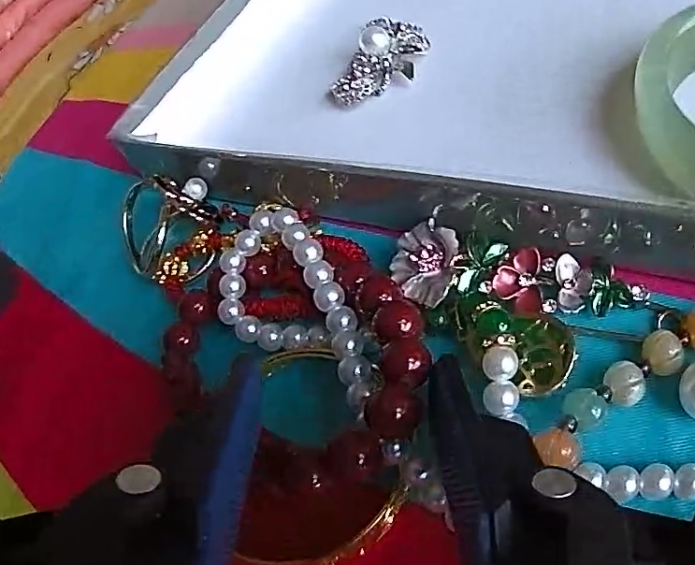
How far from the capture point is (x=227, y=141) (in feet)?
0.746

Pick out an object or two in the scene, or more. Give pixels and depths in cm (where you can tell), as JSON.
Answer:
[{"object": "silver pearl brooch", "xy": [381, 61], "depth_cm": 20.1}, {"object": "red bead bracelet", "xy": [385, 354]}, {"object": "white pearl strand", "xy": [332, 296]}, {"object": "white floor", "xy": [526, 26], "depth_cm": 19.0}]

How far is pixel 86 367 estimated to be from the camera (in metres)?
0.193

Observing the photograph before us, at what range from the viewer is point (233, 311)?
0.159 metres

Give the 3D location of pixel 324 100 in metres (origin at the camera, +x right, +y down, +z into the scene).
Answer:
(-0.009, -0.070, 0.214)

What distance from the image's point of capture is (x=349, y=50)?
0.743ft

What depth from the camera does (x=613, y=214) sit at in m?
0.112

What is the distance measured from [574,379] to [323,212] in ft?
0.295

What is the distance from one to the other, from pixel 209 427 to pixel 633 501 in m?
0.085

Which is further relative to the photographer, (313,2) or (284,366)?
(313,2)

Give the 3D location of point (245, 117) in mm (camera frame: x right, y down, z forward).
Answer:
(-43, -69, 232)

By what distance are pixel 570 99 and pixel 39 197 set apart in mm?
271

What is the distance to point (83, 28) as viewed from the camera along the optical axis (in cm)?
99.2

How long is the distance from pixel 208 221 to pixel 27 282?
0.118 metres

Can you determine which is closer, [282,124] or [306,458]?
[306,458]

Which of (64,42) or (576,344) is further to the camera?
(64,42)

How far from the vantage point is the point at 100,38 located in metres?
0.890

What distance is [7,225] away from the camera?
0.288 metres
